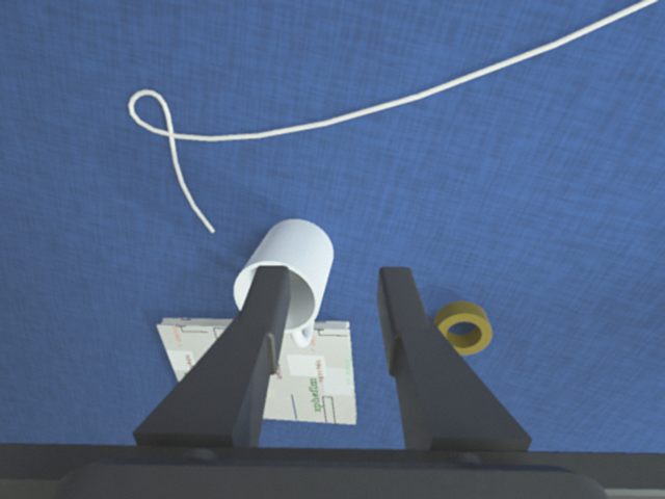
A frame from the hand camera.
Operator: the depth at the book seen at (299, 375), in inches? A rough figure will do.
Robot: It's 16 in away.
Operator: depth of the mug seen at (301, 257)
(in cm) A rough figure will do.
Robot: I'd say 27 cm.
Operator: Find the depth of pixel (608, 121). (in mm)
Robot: Estimated at 255 mm.
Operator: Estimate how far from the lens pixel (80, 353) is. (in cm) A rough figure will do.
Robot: 45 cm.
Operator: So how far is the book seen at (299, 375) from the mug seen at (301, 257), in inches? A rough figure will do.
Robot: 7 in or so.
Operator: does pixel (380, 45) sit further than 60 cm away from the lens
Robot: No.
